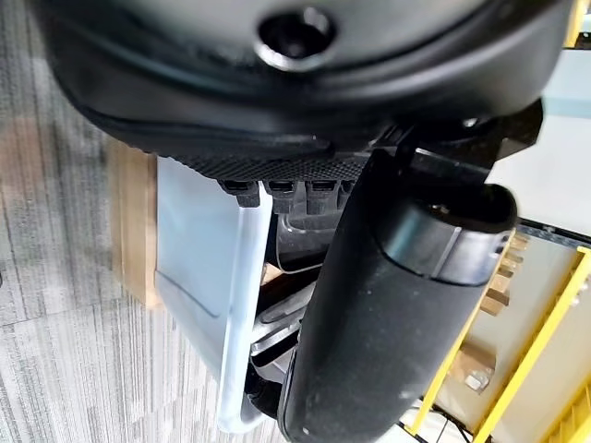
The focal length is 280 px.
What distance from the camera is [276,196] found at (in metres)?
0.146

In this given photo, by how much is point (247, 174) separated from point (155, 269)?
499 mm

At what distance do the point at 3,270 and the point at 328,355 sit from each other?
25.86 inches

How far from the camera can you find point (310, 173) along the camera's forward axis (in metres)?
0.098

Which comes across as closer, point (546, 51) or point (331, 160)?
point (546, 51)

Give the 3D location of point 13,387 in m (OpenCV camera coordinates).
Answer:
(-0.581, 0.300, 0.538)

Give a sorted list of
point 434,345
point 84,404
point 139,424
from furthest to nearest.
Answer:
1. point 139,424
2. point 84,404
3. point 434,345

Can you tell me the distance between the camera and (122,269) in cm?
60.5

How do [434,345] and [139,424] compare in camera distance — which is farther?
[139,424]

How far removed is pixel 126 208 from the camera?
21.55 inches

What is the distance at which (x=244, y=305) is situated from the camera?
0.991ft

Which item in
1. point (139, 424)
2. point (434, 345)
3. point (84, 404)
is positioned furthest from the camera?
point (139, 424)

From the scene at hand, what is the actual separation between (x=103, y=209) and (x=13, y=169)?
0.143 m

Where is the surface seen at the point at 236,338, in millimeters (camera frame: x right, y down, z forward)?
(-81, 117, 316)

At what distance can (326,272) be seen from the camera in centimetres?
7.2

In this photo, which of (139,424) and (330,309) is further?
(139,424)

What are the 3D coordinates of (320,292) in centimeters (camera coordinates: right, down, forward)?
(0.3, 1.5, 7.4)

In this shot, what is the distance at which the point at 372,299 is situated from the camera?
6.2 cm

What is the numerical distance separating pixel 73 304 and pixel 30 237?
6.45 inches

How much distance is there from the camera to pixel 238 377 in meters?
0.334

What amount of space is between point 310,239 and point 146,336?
595 millimetres

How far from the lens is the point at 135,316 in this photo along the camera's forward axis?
684 mm

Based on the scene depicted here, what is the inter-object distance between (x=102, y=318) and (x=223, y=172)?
28.06 inches
